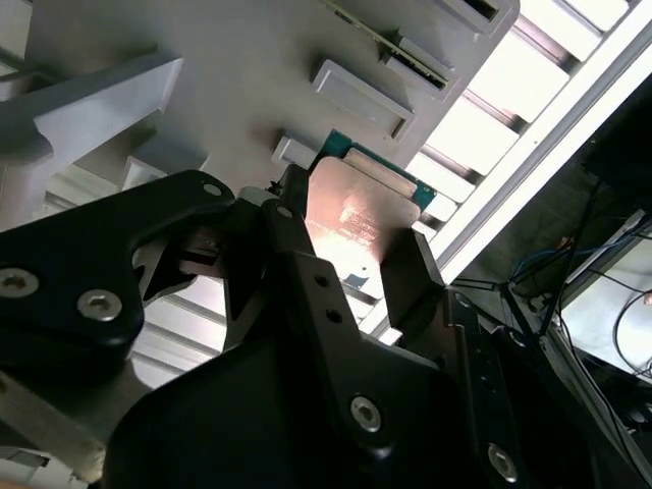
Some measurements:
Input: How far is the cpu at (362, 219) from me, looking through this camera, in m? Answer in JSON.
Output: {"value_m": 0.147}
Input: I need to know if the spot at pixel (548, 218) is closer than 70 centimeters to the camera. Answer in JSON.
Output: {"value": false}
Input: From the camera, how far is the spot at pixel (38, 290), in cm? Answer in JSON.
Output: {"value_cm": 6.1}
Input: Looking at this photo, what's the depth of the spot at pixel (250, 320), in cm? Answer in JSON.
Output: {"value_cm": 9.4}
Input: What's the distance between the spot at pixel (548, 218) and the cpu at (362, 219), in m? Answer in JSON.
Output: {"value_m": 1.247}
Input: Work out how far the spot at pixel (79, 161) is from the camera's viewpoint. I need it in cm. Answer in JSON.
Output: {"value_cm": 25.7}
